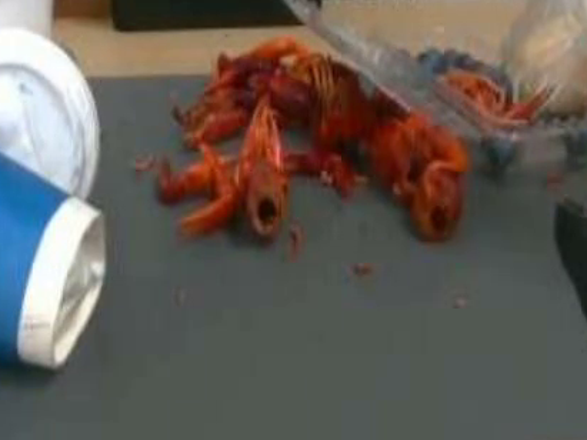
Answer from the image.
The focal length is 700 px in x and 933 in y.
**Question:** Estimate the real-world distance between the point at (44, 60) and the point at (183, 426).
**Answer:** roughly 16.5 centimetres

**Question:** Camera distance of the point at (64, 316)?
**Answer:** The camera is 29.7 centimetres from the point at (64, 316).

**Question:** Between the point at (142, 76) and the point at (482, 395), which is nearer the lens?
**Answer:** the point at (482, 395)

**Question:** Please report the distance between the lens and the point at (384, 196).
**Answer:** Roughly 44.6 centimetres from the viewpoint.

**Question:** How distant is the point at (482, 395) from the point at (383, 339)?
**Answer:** Roughly 4.7 centimetres.

